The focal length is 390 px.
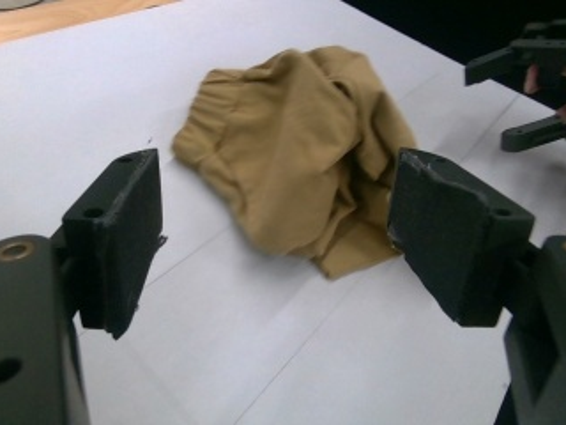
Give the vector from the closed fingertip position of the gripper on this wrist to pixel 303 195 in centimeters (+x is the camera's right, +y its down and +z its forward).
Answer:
(1.7, -0.6, 13.6)

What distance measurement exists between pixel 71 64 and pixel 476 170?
411 millimetres

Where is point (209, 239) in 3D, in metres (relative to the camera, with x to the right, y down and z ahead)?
(-0.052, 0.019, 0.265)

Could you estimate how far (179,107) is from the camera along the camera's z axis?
0.35 metres

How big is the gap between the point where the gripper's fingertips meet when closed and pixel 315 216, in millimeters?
146

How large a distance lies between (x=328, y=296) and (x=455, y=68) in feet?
1.38

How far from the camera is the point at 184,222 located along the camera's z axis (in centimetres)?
26.8

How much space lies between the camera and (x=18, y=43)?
1.152ft

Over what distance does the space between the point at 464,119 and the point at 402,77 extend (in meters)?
0.09

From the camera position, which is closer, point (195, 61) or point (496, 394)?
point (496, 394)

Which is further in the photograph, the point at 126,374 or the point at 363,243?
the point at 363,243

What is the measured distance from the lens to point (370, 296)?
271mm

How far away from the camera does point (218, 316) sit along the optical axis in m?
0.23

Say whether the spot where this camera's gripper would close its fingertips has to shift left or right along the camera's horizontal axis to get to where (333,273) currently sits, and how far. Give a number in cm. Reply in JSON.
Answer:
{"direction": "right", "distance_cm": 3.9}

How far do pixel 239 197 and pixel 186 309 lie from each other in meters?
0.09

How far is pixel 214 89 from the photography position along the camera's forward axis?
336 mm

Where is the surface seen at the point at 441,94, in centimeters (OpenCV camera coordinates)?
(19.0, -14.2, 47.9)

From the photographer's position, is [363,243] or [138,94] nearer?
[363,243]

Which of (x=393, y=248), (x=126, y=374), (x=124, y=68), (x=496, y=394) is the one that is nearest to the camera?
(x=126, y=374)

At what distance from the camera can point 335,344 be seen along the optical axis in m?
0.24

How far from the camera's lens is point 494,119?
18.45 inches

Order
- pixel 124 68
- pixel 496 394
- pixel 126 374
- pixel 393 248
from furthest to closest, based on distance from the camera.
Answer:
pixel 124 68, pixel 393 248, pixel 496 394, pixel 126 374

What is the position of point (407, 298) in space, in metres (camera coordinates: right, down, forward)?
(0.087, 0.061, 0.279)

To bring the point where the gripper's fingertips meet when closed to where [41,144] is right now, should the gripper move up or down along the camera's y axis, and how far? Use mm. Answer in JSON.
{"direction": "up", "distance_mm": 48}

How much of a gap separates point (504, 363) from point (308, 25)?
1.467 feet

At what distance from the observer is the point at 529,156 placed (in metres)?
0.44

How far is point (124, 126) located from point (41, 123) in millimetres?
64
